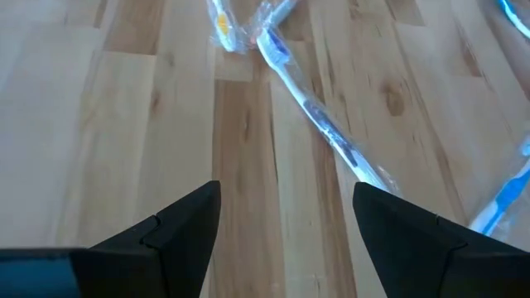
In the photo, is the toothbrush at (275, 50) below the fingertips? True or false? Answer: false
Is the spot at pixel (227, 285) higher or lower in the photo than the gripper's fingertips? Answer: lower
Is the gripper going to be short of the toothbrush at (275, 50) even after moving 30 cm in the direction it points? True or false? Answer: false
